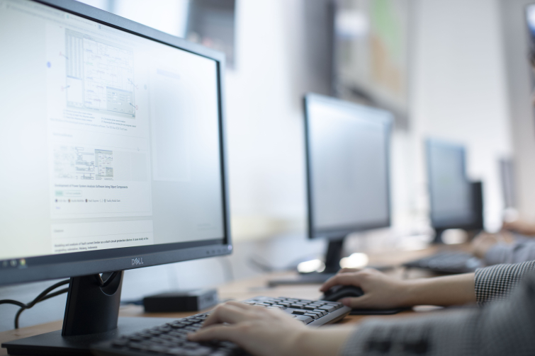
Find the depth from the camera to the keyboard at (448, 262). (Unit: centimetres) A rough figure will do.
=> 178 cm
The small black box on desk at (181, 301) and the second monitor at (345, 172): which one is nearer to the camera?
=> The small black box on desk
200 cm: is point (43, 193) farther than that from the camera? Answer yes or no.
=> No
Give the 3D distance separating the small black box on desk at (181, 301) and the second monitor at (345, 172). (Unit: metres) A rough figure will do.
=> 0.67 m
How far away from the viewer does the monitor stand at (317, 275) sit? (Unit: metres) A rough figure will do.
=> 1.71 m
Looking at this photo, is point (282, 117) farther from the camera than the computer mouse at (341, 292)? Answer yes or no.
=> Yes
